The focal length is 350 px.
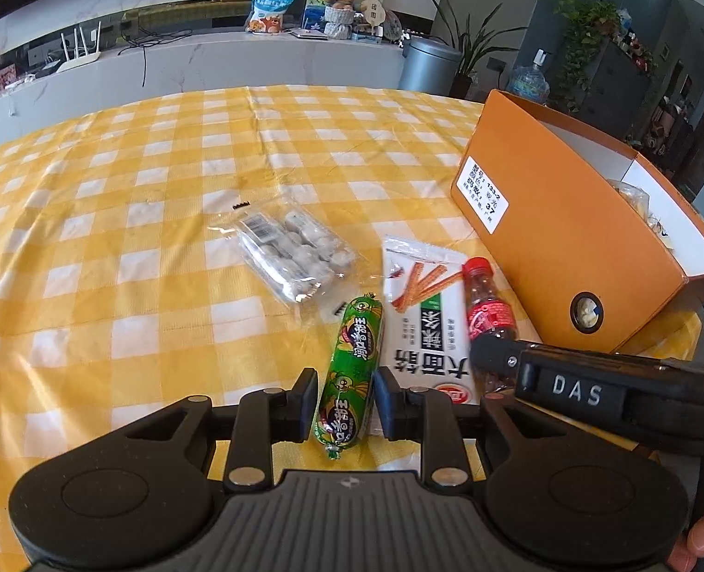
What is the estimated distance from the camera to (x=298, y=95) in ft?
1.41

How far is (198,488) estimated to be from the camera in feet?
0.17

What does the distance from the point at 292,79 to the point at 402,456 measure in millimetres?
1568

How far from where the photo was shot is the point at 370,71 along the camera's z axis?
4.645 ft

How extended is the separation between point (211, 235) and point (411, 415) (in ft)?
0.62

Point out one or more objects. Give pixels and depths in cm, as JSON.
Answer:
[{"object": "green sausage stick", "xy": [350, 378], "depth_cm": 15.0}, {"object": "yellow-and-white checked tablecloth", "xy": [163, 179], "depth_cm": 26.1}, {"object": "white noodle-snack packet", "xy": [424, 327], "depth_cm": 20.5}, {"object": "open orange box", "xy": [575, 244], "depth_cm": 19.0}]

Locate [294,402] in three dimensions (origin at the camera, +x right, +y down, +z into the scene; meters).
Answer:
(-0.019, 0.039, 0.109)

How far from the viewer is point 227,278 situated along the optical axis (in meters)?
0.21

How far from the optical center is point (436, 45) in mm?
1255

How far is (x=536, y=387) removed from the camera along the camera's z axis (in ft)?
0.41

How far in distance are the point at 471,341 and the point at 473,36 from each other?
207.5cm

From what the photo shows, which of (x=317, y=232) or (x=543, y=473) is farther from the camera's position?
(x=317, y=232)

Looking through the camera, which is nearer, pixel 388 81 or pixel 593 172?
pixel 593 172

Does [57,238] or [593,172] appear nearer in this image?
[593,172]

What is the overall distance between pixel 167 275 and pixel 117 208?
9.8 cm

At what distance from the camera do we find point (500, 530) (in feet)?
0.14

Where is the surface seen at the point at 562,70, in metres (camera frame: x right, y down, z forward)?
(1.572, -1.627, 1.841)

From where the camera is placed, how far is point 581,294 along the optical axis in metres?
0.19
